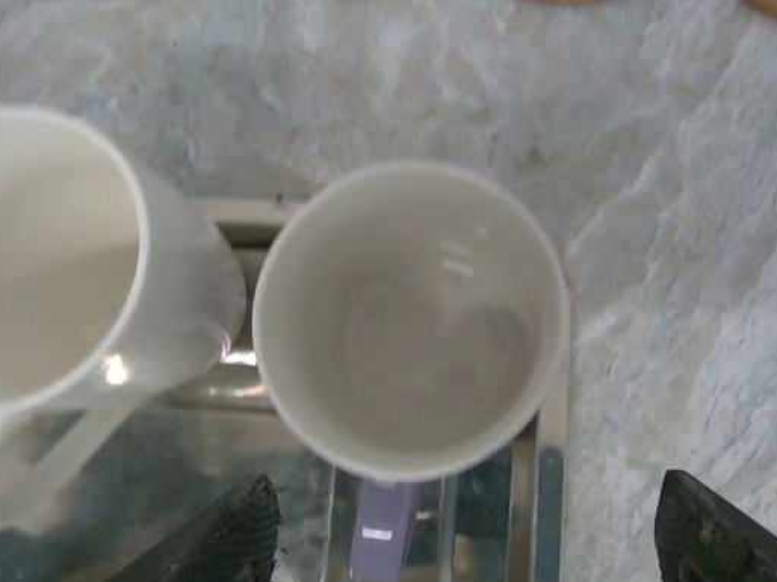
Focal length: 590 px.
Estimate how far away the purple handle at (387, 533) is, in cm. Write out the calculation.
True size ≈ 1.6 cm
Opposite edges: (355, 528), (410, 537)
Size in pixels = √((410 − 355)² + (537 − 528)²) = 56 px
Depth = focal length × true size ÷ size in pixels = 590 × 1.6 ÷ 56 = 16.9 cm
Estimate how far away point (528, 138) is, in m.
0.260
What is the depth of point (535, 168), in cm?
25.8
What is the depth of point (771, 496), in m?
0.230
